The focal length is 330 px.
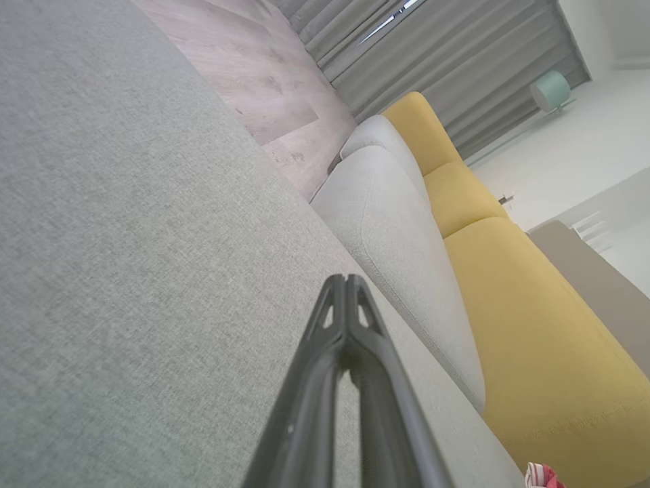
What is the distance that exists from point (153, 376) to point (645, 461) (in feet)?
3.355

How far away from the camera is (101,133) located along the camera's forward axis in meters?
0.191

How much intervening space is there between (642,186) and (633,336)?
1.056 metres

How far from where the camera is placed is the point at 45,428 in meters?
0.107

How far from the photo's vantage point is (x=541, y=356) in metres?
0.802

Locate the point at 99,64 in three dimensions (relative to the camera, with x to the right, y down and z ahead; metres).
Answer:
(-0.150, -0.119, 0.226)

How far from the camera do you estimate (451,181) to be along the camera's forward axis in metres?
2.233

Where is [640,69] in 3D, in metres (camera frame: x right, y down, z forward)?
(2.553, -1.422, 2.484)

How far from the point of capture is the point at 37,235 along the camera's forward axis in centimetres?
13.6

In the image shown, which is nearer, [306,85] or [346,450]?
[346,450]

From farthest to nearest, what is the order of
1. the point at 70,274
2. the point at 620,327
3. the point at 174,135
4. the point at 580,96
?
the point at 580,96 → the point at 620,327 → the point at 174,135 → the point at 70,274

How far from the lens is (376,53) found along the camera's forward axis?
322.6 centimetres

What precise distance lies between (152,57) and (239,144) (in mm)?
98

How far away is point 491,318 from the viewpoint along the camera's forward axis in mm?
1013

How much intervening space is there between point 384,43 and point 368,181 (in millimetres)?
2865

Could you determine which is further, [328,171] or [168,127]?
[328,171]

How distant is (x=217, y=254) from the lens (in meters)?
0.208
